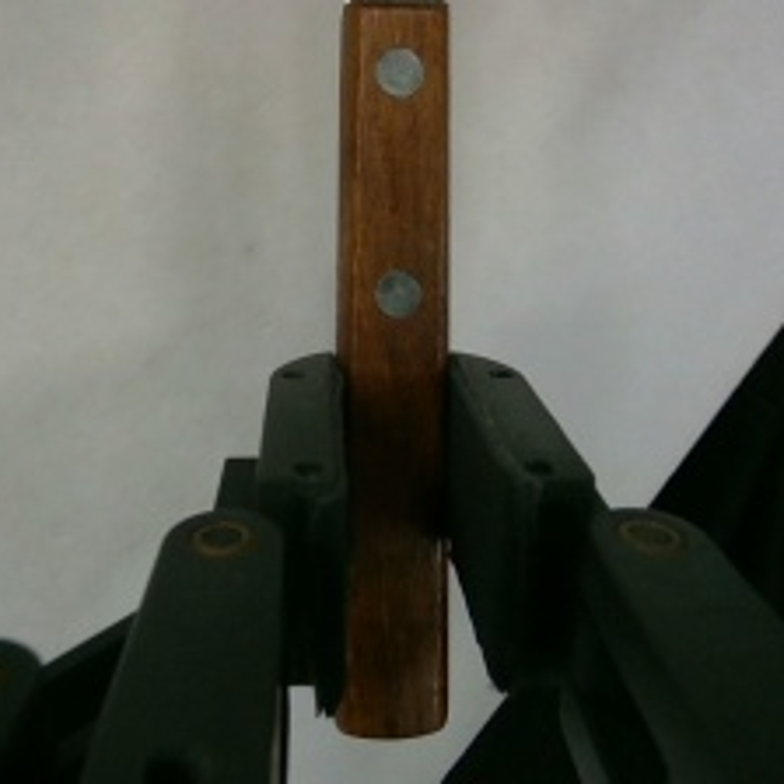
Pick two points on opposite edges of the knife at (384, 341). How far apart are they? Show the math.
Real size ~ 1.2 cm
Edge pixels: (337, 341), (446, 341)
Apparent size = 446 - 337 = 109 px
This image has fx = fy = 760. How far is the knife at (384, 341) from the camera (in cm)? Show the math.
Distance = focal length * real size / apparent size = 760 * 1.2 / 109 = 8.4 cm
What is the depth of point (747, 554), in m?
0.21
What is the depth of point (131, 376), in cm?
12.9
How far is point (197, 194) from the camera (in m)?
0.13
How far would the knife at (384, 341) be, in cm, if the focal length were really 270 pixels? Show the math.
Distance = focal length * real size / apparent size = 270 * 1.2 / 109 = 3.0 cm
